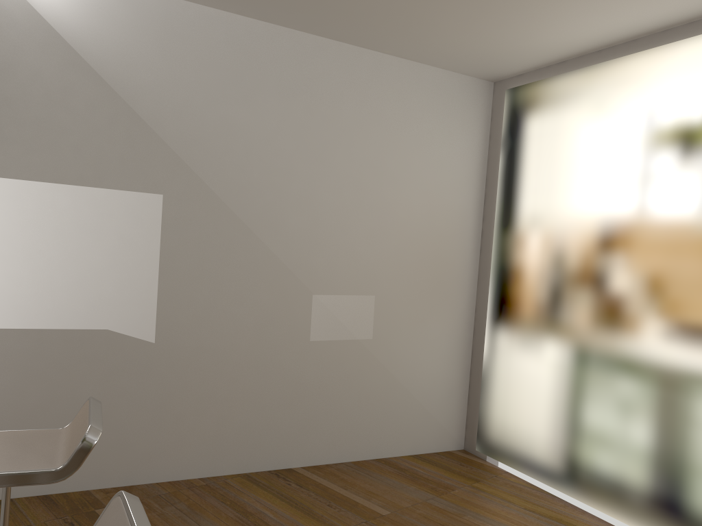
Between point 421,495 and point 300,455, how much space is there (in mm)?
815

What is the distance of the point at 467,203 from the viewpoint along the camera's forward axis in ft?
14.6

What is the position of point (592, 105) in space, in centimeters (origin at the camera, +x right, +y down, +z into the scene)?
(147, -96, 369)

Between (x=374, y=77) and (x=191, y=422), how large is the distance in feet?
8.12

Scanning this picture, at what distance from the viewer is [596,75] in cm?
367

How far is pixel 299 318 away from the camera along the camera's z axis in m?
3.87

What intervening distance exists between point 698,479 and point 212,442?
2621 millimetres

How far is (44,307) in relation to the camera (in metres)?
3.17

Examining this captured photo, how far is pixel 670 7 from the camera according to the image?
3028 mm

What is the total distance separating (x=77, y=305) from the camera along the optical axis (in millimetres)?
3246

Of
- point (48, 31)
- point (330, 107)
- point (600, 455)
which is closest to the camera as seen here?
point (48, 31)

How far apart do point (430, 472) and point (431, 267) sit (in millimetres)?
1390

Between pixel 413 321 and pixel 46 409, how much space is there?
7.66ft

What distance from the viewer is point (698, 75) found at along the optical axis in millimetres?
3110

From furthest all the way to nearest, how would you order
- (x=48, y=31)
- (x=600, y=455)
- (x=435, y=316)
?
1. (x=435, y=316)
2. (x=600, y=455)
3. (x=48, y=31)

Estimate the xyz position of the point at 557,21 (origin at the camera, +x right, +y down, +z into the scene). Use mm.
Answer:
(1126, -1317, 3312)

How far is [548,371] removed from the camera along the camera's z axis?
3860 mm

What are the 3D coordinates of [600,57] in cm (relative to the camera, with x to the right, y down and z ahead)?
(151, -124, 368)

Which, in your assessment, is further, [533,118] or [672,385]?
[533,118]

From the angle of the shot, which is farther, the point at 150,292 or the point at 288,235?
the point at 288,235

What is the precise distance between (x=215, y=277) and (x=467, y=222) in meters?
1.92

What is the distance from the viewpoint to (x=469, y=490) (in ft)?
12.3

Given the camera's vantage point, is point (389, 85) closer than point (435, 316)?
Yes
